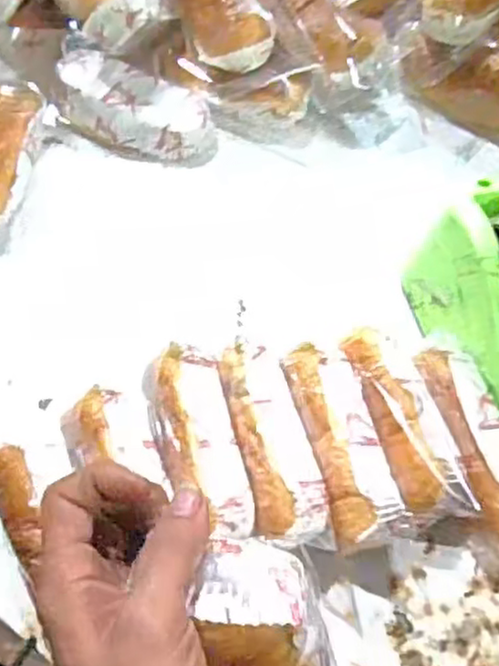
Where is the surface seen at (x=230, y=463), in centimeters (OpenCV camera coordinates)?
(-1.2, 8.0, 42.0)

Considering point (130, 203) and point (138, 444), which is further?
point (130, 203)

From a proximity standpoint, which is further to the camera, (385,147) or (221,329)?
(385,147)

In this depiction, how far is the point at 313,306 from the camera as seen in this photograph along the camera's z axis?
1.779ft

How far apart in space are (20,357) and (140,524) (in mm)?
261

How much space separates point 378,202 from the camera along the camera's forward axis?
0.604 meters

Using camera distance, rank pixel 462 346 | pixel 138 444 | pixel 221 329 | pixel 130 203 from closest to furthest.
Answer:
pixel 138 444 < pixel 462 346 < pixel 221 329 < pixel 130 203

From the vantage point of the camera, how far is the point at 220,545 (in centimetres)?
27.2

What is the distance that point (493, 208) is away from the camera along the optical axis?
1.554 feet

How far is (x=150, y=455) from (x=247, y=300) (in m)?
0.169

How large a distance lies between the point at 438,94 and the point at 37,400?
17.48 inches

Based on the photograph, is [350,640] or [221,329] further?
[221,329]

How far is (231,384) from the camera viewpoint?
445mm

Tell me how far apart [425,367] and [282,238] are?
7.01 inches

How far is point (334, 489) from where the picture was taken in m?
0.423

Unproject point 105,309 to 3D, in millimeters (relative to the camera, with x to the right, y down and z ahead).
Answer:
(-112, -18, 530)

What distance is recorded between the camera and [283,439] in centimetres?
43.0

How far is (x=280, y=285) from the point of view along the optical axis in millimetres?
557

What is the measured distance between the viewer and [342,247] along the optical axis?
583 millimetres

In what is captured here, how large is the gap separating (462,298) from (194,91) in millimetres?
299

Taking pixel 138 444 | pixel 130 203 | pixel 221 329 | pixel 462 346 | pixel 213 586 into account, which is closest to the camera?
pixel 213 586

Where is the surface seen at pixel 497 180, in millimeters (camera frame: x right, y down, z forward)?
(220, -136, 613)

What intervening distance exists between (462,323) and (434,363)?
35 millimetres
